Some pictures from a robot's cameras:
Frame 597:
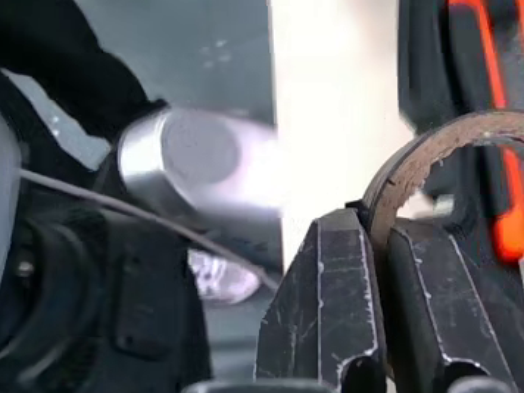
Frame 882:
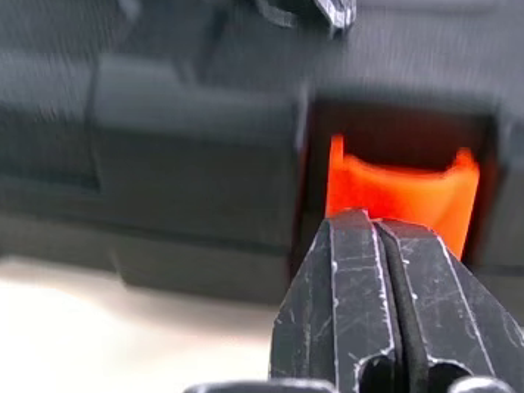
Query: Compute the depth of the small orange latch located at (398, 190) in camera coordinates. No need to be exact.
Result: I'd say 101 millimeters.
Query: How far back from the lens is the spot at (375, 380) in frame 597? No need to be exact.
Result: The camera is 59 millimeters from the spot at (375, 380) in frame 597.
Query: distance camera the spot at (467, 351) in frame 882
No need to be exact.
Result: Roughly 60 millimeters.
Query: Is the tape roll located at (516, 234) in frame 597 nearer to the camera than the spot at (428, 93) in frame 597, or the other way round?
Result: The tape roll located at (516, 234) in frame 597, by the look of it.
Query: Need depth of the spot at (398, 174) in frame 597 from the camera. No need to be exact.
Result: Estimated at 92 millimeters.
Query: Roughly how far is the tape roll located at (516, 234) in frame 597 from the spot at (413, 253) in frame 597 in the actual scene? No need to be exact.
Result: It's about 96 millimeters.
